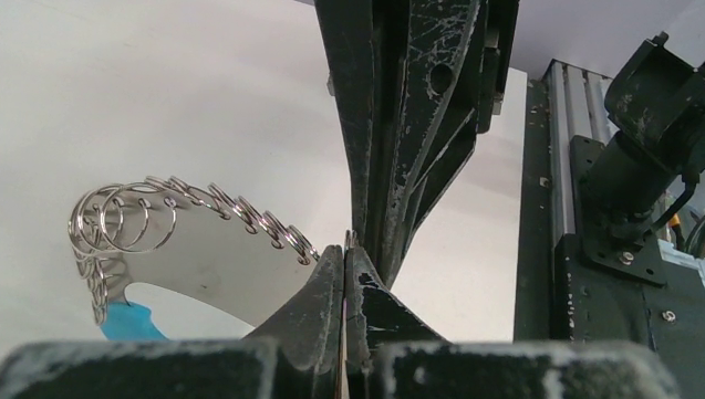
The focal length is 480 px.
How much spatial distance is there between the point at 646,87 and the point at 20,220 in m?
0.473

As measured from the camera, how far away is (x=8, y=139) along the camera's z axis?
377 mm

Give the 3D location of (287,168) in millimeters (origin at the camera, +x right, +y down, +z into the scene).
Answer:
(-57, -27, 416)

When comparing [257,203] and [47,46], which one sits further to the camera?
[47,46]

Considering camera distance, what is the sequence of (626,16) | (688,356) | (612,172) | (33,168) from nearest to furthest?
(688,356) → (33,168) → (612,172) → (626,16)

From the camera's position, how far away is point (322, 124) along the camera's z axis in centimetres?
47.6

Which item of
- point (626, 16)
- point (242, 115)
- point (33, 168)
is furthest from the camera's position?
point (626, 16)

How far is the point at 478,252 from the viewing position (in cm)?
38.4

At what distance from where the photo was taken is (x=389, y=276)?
17.5 centimetres

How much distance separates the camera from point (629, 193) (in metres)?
0.415

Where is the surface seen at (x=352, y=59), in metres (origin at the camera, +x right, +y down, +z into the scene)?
(0.000, -0.046, 0.155)

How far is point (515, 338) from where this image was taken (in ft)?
1.098

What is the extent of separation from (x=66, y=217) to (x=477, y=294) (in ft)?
0.982

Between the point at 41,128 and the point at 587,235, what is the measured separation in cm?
46.6

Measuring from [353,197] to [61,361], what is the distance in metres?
0.140

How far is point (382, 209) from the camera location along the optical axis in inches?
6.60

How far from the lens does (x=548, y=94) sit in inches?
25.26

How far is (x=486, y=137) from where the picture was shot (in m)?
0.514

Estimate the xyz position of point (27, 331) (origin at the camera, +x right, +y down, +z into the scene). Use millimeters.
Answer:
(-186, 75, 269)

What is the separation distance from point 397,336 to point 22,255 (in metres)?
0.314

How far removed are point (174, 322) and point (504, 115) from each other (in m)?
0.427

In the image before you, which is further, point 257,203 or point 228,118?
point 228,118

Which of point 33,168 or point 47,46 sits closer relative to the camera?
point 33,168
